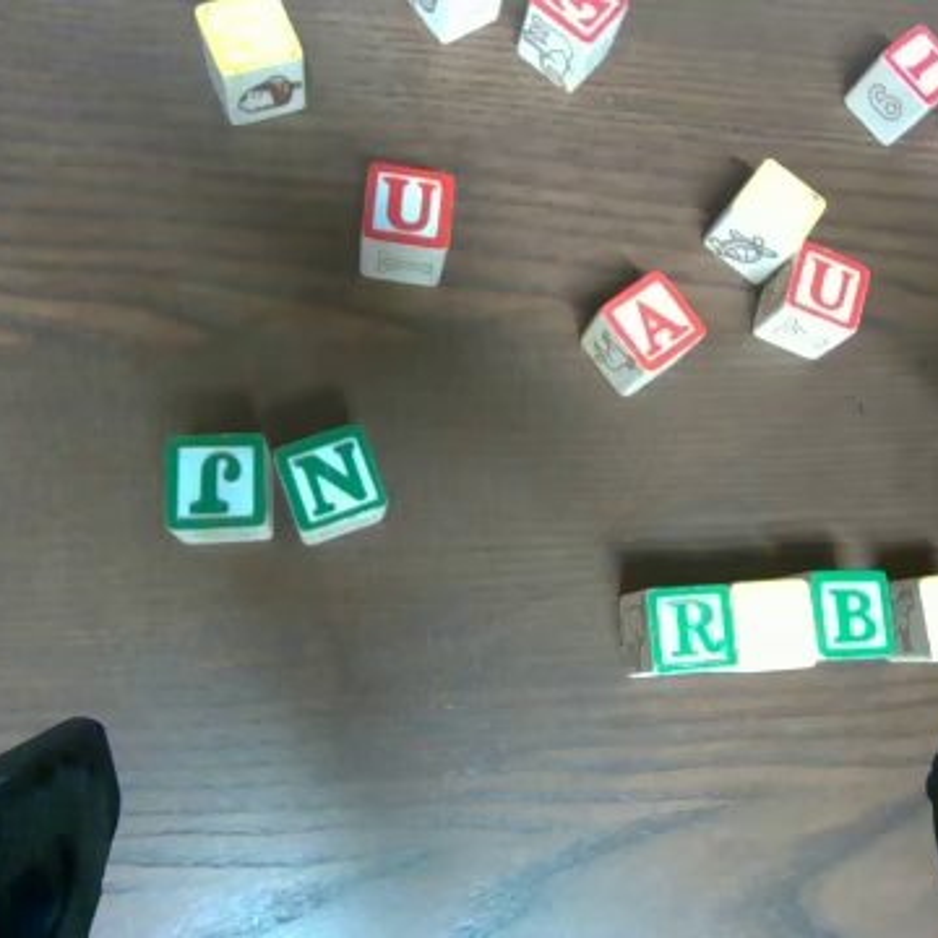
the green cube at (217,478) grasp width	3 cm.
estimated depth of the yellow cube at (254,50)	30 cm.
